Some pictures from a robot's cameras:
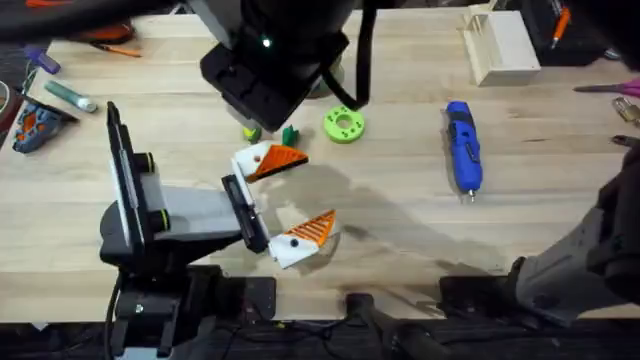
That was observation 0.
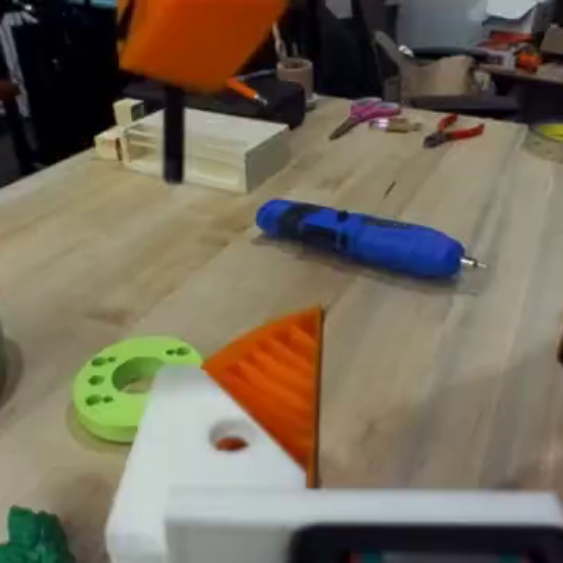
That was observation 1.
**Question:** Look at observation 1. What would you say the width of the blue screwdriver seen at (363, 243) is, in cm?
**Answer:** around 5 centimetres

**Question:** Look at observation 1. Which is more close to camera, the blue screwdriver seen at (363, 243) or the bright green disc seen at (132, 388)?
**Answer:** the bright green disc

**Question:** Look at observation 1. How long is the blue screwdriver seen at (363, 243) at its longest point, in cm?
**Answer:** around 23 centimetres

